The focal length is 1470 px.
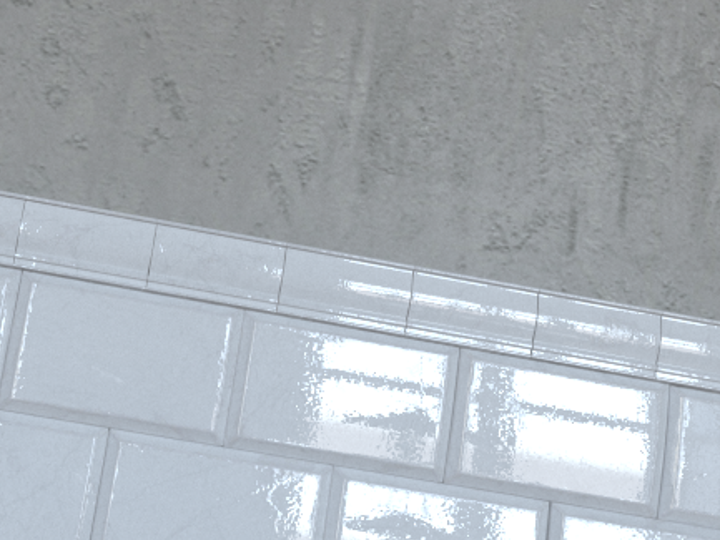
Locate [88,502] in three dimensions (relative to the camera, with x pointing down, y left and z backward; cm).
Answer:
(19, 22, -119)

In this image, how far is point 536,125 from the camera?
54.2 inches

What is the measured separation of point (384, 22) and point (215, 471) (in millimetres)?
446

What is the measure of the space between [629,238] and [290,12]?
1.23ft

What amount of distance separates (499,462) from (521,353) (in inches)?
3.8

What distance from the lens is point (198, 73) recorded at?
1320 millimetres

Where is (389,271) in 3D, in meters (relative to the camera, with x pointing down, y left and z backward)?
(0.00, -0.03, -1.28)

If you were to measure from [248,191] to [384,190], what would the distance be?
12cm

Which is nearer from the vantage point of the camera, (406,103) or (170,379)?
(170,379)

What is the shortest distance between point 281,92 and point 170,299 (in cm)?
23

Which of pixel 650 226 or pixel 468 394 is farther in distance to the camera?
pixel 650 226

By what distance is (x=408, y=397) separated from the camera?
49.6 inches

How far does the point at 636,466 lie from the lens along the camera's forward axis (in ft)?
4.23

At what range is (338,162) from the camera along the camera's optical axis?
133cm

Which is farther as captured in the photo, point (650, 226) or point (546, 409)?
point (650, 226)

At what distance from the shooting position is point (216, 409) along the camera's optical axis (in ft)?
4.02

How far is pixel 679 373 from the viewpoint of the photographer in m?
1.32

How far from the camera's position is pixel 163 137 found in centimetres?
130

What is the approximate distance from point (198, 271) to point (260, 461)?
0.55 ft

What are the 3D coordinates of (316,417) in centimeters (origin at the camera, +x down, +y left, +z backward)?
(12, 4, -124)

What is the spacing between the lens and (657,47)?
1.42 m
